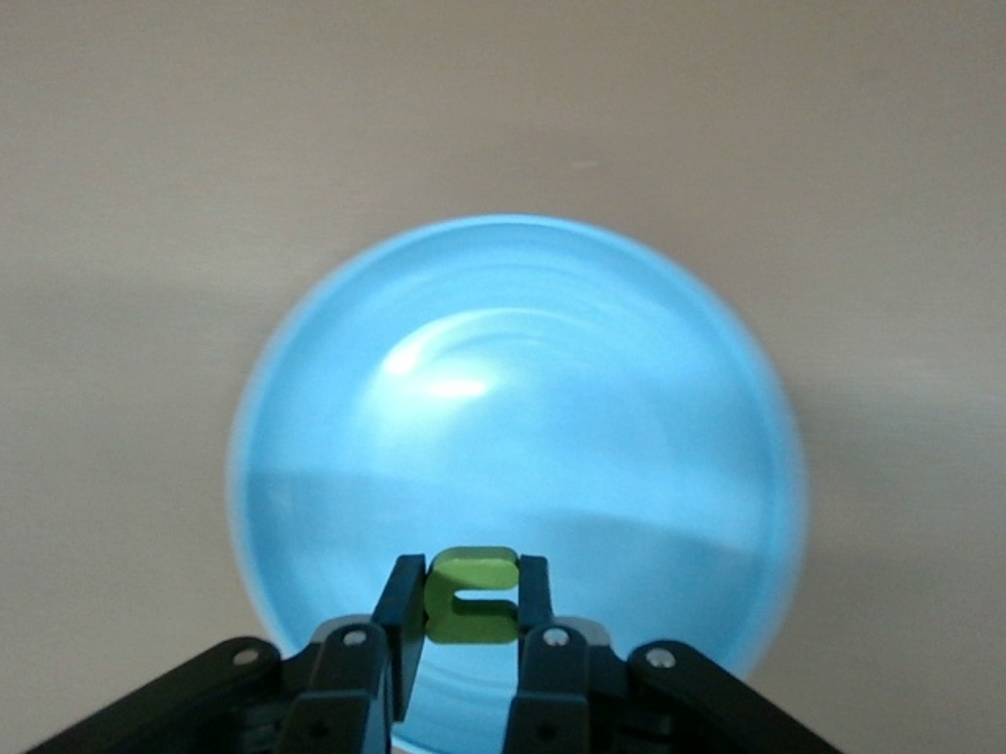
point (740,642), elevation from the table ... 2.5 cm
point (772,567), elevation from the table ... 2.5 cm
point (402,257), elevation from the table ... 2.1 cm
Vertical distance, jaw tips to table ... 7.7 cm
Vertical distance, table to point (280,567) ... 1.9 cm
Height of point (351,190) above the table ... 0.0 cm
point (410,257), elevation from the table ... 2.0 cm
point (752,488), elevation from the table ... 1.9 cm
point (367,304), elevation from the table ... 1.7 cm
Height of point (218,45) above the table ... 0.0 cm
